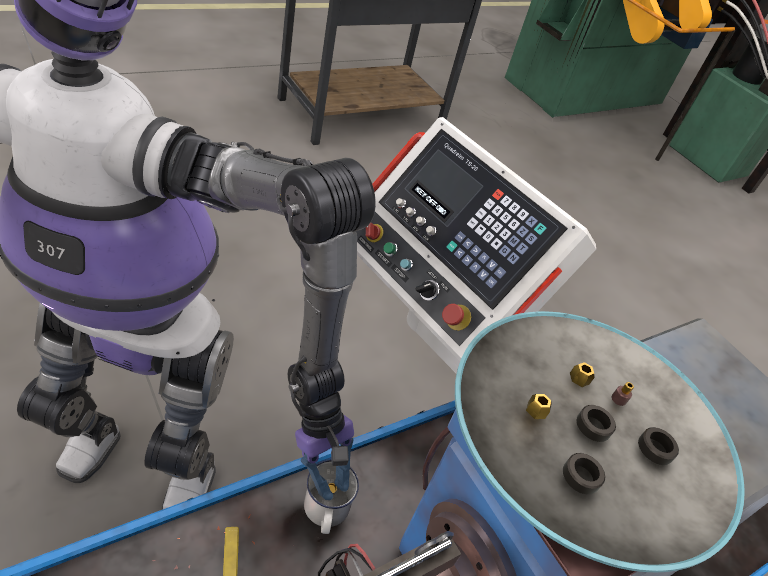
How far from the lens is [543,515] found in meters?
0.71

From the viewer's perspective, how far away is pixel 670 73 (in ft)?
14.70

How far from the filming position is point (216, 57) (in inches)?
151.74

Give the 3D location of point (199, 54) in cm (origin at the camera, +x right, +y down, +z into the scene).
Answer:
(-111.9, -141.6, 383.9)

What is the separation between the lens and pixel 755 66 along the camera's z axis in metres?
3.72

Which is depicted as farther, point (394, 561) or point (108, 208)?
point (108, 208)

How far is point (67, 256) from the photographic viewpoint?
1103mm

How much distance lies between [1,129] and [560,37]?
11.605ft

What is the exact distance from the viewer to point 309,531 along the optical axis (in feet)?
3.55

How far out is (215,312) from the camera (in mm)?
1532

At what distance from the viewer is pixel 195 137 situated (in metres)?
1.03

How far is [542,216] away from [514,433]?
18.08 inches

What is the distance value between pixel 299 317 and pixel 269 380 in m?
0.33

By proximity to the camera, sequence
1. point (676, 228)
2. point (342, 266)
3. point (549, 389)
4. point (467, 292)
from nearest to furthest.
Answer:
point (342, 266)
point (549, 389)
point (467, 292)
point (676, 228)

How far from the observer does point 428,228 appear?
47.24 inches

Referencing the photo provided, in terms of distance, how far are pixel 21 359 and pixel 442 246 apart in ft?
5.36

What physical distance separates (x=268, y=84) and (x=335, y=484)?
3.13m

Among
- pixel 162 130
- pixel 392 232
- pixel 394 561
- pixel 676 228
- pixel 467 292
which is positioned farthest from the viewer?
pixel 676 228

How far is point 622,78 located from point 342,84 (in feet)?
6.51

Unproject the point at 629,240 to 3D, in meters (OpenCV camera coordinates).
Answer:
(1.291, -0.250, 3.329)

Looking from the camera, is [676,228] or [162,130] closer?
[162,130]

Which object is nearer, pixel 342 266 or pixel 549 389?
pixel 342 266

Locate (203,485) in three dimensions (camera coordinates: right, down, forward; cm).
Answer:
(-52.6, 57.6, 184.5)
